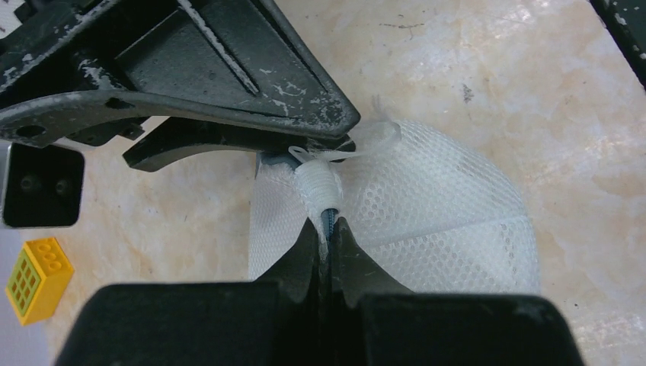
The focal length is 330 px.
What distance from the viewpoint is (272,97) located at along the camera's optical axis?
0.12 m

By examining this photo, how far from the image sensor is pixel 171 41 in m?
0.12

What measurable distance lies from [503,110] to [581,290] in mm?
118

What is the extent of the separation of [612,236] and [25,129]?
0.28m

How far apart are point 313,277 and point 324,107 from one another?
5.8 cm

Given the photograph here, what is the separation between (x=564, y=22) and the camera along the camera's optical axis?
0.633 feet

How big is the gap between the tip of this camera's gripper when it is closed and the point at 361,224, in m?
0.05

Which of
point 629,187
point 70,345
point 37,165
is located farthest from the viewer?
point 629,187

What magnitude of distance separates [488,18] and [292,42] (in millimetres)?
163

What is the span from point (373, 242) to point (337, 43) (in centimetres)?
15.9

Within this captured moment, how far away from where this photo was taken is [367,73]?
0.25 metres

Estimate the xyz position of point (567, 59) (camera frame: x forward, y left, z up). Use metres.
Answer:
(0.193, -0.142, 0.073)

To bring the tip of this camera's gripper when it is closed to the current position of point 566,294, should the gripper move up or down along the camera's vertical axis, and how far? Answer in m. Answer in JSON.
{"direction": "down", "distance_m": 0.048}

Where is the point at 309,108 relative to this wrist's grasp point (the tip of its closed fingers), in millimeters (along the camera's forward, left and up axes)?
(-35, 6, 45)

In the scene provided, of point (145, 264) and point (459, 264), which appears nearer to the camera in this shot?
point (459, 264)

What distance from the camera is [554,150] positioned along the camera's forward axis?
7.77 inches

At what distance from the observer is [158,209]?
13.95 inches

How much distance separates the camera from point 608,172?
0.19 metres

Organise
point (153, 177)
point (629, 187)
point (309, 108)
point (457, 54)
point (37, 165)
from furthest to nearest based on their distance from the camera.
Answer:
point (153, 177) > point (457, 54) > point (629, 187) > point (37, 165) > point (309, 108)

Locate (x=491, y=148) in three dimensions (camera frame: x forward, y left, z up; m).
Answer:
(0.212, -0.106, 0.022)

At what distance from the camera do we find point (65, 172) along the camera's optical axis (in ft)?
0.56

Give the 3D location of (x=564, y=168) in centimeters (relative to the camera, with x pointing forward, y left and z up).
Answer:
(19.5, -14.1, 0.8)

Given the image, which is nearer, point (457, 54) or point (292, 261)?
point (292, 261)

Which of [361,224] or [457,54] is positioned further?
[457,54]

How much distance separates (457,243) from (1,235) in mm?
651

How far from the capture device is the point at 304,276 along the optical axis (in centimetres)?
8.3

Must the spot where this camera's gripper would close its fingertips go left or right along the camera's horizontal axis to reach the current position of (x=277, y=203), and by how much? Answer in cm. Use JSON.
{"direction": "left", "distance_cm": 2.9}
